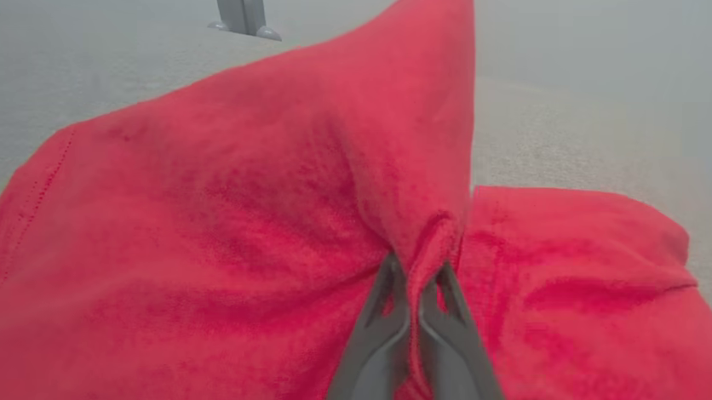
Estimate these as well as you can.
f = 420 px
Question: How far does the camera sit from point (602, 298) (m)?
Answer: Approx. 0.167 m

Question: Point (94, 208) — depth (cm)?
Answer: Approx. 17.2 cm

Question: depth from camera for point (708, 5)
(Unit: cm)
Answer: Approx. 49.6 cm

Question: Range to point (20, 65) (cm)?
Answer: Approx. 33.4 cm

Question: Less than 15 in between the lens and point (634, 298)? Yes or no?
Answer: Yes

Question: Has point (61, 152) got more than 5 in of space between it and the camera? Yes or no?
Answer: Yes

